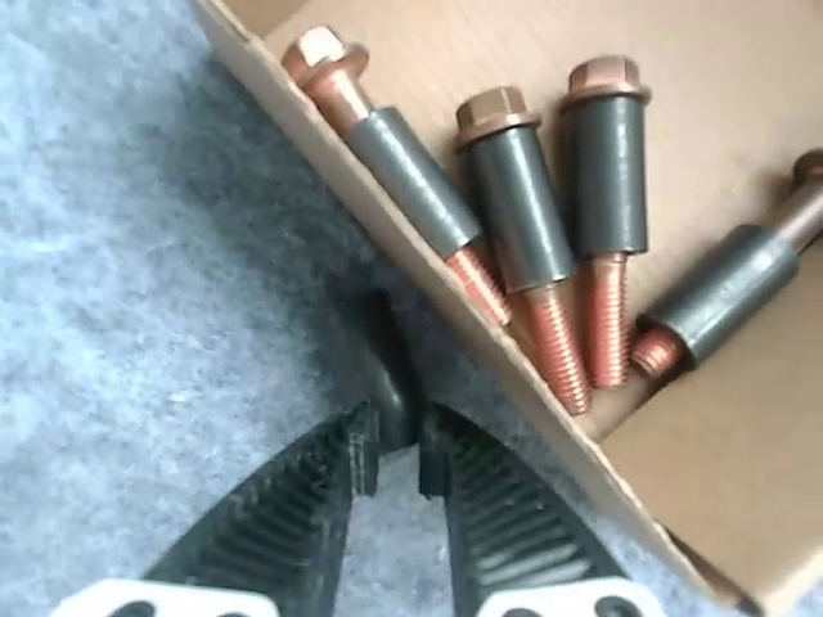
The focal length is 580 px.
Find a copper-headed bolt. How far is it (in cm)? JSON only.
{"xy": [607, 129], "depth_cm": 12.7}
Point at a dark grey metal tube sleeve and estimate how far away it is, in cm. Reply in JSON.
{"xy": [383, 142], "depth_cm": 12.1}
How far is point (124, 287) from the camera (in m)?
0.13
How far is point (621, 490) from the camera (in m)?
0.09
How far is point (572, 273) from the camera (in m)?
0.13
